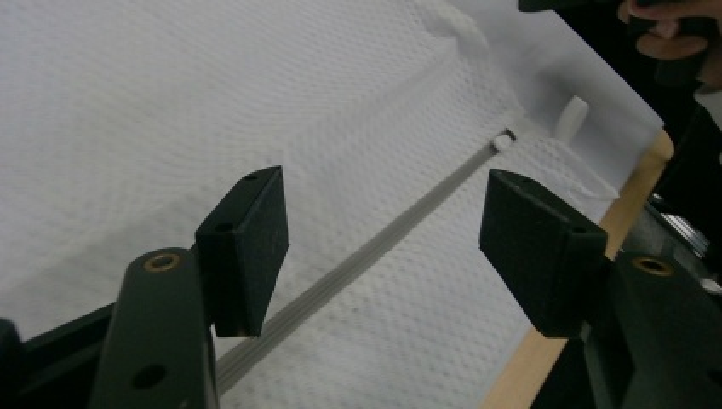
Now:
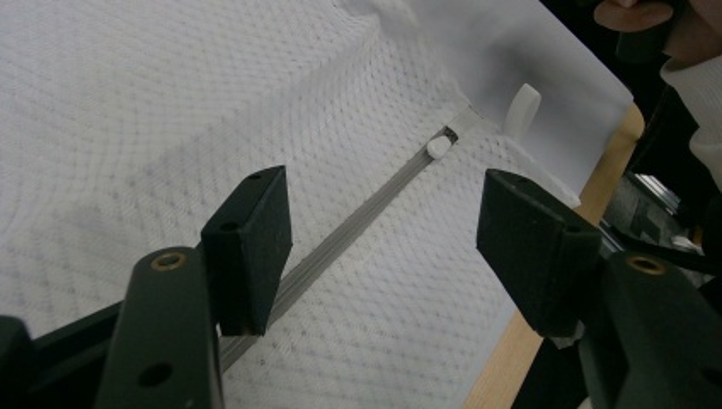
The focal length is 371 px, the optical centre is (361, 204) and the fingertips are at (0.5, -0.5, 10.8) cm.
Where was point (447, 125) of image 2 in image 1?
[507, 127]
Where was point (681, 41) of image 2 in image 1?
[714, 70]
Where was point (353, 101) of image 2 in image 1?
[432, 105]
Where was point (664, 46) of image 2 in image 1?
[699, 73]
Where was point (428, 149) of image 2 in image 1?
[494, 143]
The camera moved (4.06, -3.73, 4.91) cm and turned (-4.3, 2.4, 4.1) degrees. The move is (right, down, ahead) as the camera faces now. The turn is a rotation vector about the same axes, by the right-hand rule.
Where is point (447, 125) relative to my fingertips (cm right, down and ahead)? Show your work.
Match in image 1: (507, 127)
Lens distortion: small
Corrected for the turn = (507, 127) rotated by (4.3, -2.4, -4.1) degrees = (485, 89)
Shift in x = 485 - 447 = 38 px
Pixels from centre = 485 - 361 = 124 px
Depth = (focal length · move right - pixels from centre · move ahead) / shift = (371 · 4.06 - 124 · 4.91) / 38 = (1506.26 - 608.84) / 38 = 897.42 / 38 = 23.6 cm
Right of the camera = (x - centre x) · depth / focal length = (447 - 361) · 23.6 / 371 = 5.5 cm
Down from the camera = (y - centre y) · depth / focal length = (125 - 204) · 23.6 / 371 = -5.0 cm
From the fingertips = (right, down, depth) - fingertips = (5.5, -5.0, 23.6) - (0.5, -0.5, 10.8) = (5.0, -4.5, 12.8) cm
Between the fingers? no
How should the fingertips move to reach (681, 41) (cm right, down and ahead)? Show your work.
Match in image 1: (714, 70)
Lens distortion: small
Corrected for the turn = (714, 70) rotated by (4.3, -2.4, -4.1) degrees = (685, 19)
Shift in y = 19 - 41 = -22 px
Pixels from centre = 19 - 204 = -185 px
Depth = (focal length · move down - pixels from centre · move ahead) / shift = (371 · (-3.73) - (-185) · 4.91) / (-22) = (-1383.83 - (-908.35)) / (-22) = -475.48 / (-22) = 21.6 cm
Right of the camera ≈ 18.9 cm
Down from the camera ≈ -9.5 cm
From the fingertips = (right, down, depth) - fingertips = (18.9, -9.5, 21.6) - (0.5, -0.5, 10.8) = (18.4, -9.0, 10.8) cm
Between the fingers? no
